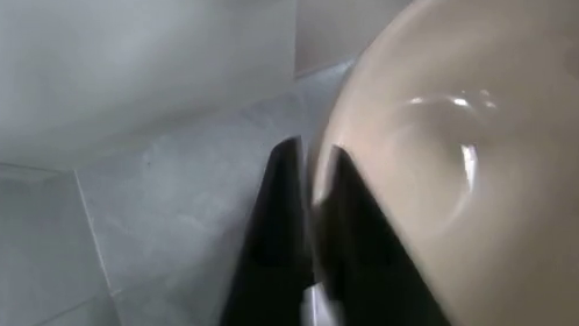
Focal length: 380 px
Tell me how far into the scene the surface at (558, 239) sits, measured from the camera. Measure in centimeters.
About 15.3 cm
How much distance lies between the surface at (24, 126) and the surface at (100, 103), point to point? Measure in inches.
About 3.1 in
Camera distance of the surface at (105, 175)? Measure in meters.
About 0.686 m
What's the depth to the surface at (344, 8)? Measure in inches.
About 23.5 in
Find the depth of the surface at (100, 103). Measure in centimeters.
About 39.6 cm
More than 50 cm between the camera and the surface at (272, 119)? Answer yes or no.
Yes
